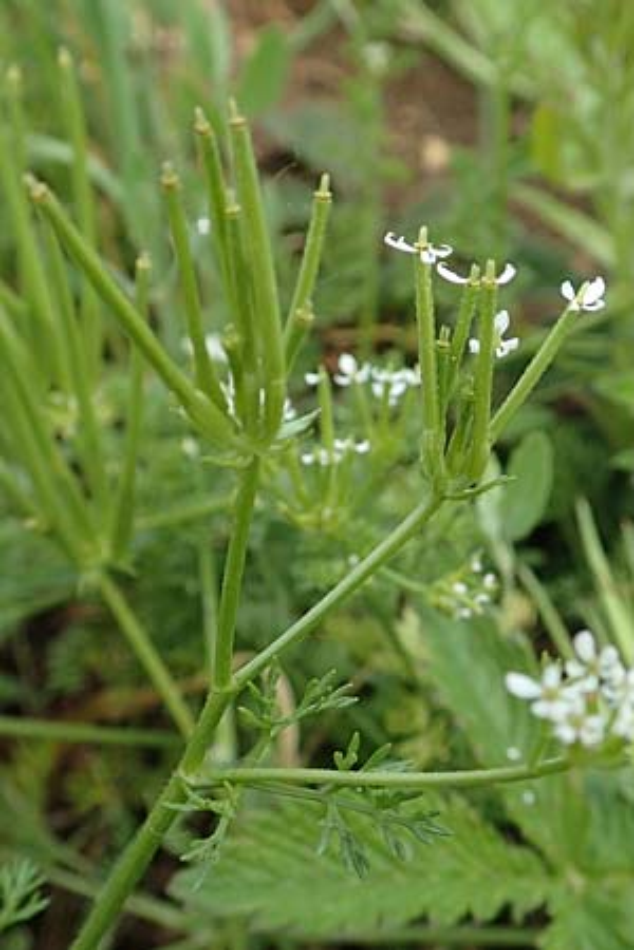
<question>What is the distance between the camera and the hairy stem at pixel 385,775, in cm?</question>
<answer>~28.6 cm</answer>
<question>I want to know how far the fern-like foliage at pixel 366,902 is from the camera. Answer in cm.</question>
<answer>~36.2 cm</answer>
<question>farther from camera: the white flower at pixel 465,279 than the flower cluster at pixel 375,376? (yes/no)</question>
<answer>no</answer>
